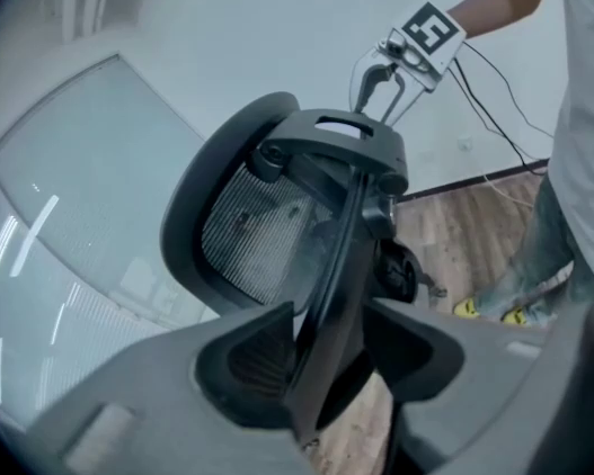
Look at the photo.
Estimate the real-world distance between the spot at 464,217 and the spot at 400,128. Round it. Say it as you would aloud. Sixty-nine centimetres.
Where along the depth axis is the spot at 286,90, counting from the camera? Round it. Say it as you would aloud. Seventy-seven centimetres.
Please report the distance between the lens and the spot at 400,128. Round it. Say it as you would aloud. Seventy-four centimetres.
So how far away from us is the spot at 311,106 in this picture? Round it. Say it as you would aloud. Eighty-two centimetres.
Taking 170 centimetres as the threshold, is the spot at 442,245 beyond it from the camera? No.
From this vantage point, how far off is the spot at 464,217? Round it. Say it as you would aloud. Seventy-five centimetres.
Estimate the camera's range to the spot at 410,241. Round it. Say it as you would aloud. Ninety-eight centimetres.
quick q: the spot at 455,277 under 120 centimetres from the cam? Yes.
